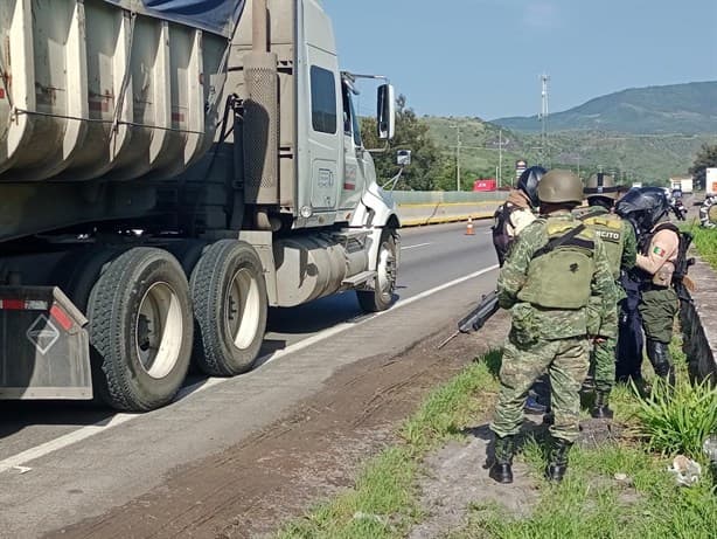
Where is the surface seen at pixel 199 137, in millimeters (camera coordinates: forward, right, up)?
(6773, -1218, 1009)

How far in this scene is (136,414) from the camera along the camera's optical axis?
6172 millimetres

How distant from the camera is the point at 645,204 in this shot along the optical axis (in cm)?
637

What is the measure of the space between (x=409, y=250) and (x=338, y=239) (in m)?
11.5

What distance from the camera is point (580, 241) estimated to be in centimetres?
465

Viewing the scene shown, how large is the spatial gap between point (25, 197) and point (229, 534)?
8.94 feet

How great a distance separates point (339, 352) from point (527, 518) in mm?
4570

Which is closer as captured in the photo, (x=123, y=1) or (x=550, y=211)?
(x=550, y=211)

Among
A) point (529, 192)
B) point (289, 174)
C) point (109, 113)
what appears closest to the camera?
point (109, 113)

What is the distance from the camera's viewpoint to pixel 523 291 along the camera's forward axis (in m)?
4.73

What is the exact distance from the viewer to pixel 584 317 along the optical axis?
15.4 feet

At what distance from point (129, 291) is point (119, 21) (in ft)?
5.76

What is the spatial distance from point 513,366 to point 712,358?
2.10 meters

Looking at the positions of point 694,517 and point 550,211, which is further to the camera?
point 550,211

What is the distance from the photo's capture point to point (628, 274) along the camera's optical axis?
258 inches

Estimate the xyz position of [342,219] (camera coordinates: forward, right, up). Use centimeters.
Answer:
(1044, -19, 59)

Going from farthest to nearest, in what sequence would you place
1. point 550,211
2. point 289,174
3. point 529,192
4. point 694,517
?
point 289,174, point 529,192, point 550,211, point 694,517

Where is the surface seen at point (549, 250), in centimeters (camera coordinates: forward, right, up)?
(464, 100, 10)

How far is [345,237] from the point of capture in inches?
408

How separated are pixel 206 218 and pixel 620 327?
12.5 feet

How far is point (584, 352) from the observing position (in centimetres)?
473

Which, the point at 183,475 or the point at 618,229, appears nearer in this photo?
the point at 183,475

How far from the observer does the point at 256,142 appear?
8.21 meters
